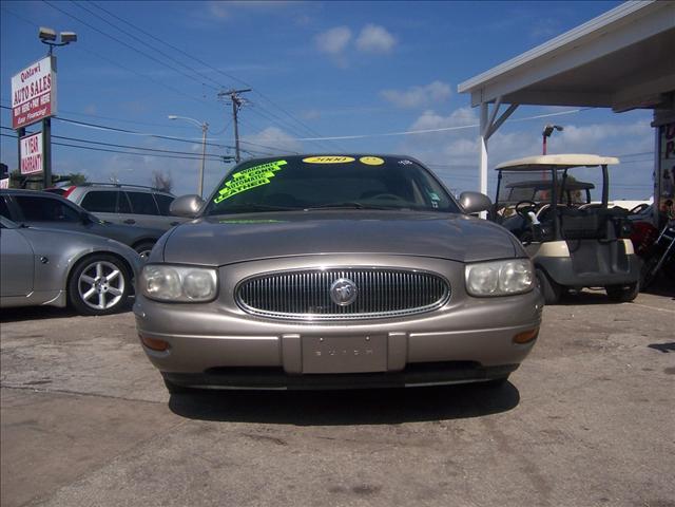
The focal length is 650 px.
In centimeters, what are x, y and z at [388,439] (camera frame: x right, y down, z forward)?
(25, 91, 318)

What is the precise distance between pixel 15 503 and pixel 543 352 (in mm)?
3791

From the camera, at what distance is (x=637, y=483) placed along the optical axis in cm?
271

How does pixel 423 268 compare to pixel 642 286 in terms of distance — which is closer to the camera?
pixel 423 268

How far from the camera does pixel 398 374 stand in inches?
121

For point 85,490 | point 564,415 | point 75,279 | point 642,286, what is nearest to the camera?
point 85,490

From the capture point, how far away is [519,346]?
10.5 feet

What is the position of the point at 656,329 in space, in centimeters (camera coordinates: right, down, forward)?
(295, 70, 603)

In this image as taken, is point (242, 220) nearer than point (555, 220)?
Yes

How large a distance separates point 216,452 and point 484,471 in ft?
4.04

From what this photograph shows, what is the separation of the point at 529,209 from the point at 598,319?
3.29 meters

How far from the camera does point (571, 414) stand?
11.7 feet

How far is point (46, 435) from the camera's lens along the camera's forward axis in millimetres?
3434

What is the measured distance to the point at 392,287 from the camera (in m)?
3.08

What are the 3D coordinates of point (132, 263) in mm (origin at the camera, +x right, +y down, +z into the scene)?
(-2290, 112, 7277)

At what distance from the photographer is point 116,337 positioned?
592cm

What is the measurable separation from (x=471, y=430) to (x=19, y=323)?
17.1 ft

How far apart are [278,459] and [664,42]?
9.20m

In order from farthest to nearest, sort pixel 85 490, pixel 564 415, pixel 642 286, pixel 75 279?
pixel 642 286 → pixel 75 279 → pixel 564 415 → pixel 85 490

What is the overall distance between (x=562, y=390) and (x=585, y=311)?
11.5ft

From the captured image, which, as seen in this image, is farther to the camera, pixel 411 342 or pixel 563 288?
pixel 563 288

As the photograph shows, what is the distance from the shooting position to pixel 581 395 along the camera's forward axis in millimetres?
3906

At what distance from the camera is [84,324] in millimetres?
6590
